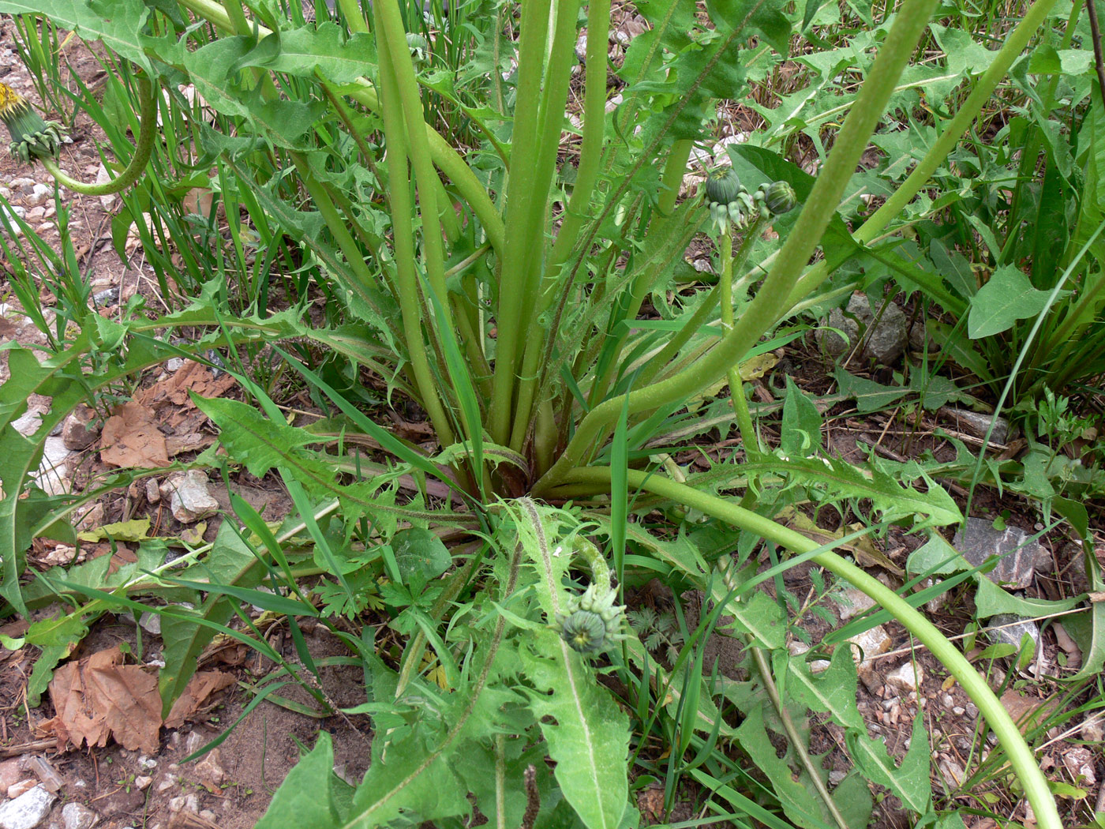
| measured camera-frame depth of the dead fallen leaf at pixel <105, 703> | 0.346 m |
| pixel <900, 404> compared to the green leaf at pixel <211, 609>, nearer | the green leaf at pixel <211, 609> |
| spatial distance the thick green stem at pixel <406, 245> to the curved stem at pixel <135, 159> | 0.103 m |
